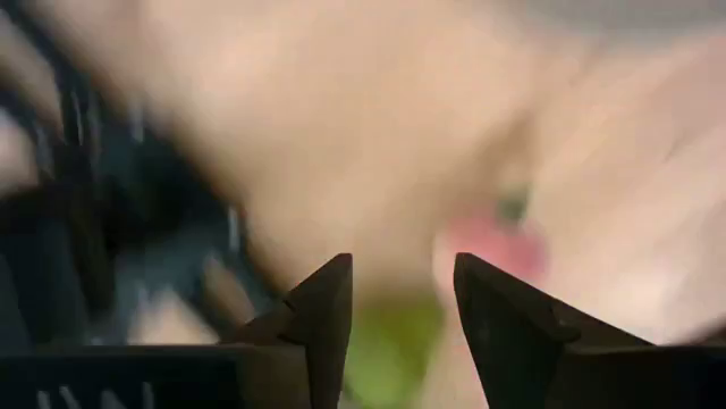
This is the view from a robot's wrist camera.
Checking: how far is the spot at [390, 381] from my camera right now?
Depth: 33.2 centimetres.
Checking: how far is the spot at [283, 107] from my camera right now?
Depth: 27.2 centimetres.
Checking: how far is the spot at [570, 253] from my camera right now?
Depth: 31.4 centimetres.
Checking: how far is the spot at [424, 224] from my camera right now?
Depth: 30.0 centimetres.
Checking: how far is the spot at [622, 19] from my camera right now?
Depth: 27.2 centimetres.
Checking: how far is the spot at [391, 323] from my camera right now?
Depth: 31.7 centimetres.
